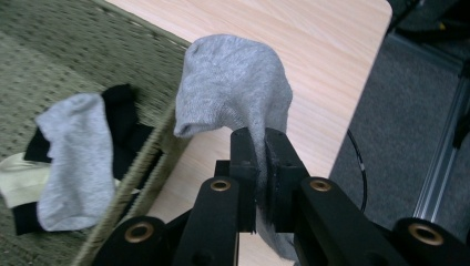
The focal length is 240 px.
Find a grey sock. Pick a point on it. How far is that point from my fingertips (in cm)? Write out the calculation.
Where the fingertips would meet: at (253, 146), depth ≈ 11.2 cm
Grey sock: at (77, 194), depth ≈ 24.1 cm
Forward = object depth − fingertip depth = 24.1 − 11.2 = 12.9 cm
Right of the fingertips ≈ -16.8 cm
Down from the fingertips ≈ 5.6 cm
Distance = √(forward² + right² + down²) = √(12.9² + (-16.8)² + 5.6²) = 21.9 cm
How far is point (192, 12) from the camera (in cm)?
35.3
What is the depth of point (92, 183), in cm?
25.0
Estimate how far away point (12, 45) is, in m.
0.321
